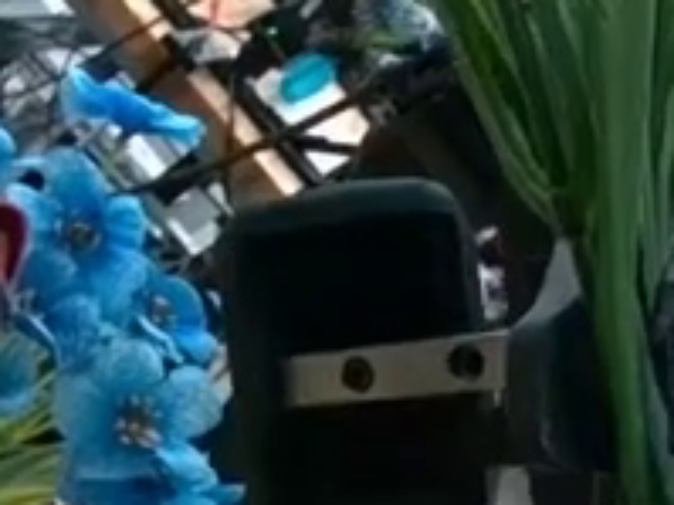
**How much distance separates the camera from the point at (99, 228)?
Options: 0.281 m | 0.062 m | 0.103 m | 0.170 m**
0.281 m

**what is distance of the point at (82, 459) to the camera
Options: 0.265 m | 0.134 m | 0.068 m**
0.265 m

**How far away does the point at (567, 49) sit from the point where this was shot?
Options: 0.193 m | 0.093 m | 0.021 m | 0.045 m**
0.093 m

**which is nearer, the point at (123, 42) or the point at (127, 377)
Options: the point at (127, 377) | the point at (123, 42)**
the point at (127, 377)

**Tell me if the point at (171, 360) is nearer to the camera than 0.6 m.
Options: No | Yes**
Yes

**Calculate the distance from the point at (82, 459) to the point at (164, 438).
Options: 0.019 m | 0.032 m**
0.019 m

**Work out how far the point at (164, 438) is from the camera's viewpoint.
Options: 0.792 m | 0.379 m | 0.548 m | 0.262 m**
0.262 m

